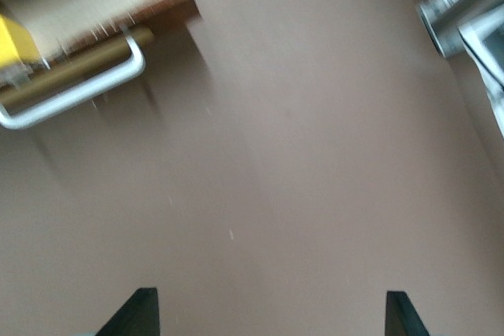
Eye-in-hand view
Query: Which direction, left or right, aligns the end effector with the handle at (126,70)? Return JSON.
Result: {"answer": "left"}
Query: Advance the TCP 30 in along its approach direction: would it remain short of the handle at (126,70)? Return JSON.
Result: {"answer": false}
